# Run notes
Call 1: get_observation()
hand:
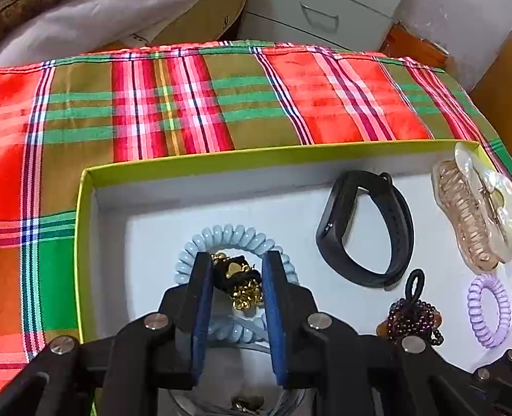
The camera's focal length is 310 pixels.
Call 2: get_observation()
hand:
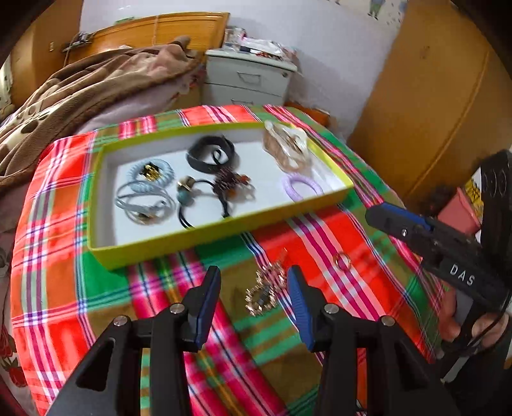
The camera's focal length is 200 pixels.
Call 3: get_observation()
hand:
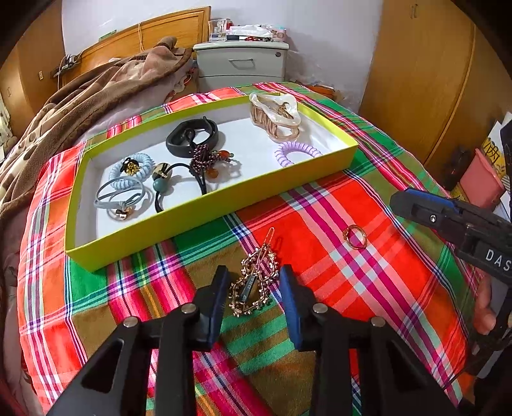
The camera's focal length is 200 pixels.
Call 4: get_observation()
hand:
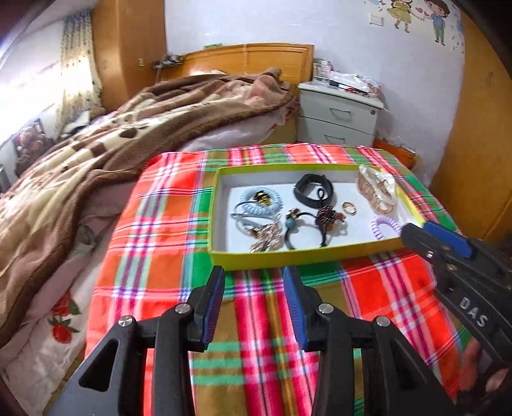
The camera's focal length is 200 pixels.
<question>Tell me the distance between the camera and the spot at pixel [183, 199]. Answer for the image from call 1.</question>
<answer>0.145 m from the camera.</answer>
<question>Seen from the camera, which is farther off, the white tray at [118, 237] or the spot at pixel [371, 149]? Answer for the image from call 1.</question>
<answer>The spot at pixel [371, 149].</answer>
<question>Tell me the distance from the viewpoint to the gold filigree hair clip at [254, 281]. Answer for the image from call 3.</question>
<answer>Maybe 0.123 m.</answer>
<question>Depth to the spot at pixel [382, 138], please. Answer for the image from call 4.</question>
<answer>Approximately 0.923 m.</answer>
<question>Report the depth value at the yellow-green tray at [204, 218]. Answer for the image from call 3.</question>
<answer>Close to 0.141 m.</answer>
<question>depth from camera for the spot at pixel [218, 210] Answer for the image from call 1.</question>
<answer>Approximately 0.152 m.</answer>
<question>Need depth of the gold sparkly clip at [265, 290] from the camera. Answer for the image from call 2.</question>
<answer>Looks like 0.152 m.</answer>
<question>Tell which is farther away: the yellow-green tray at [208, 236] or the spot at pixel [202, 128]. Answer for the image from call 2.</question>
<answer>the spot at pixel [202, 128]</answer>
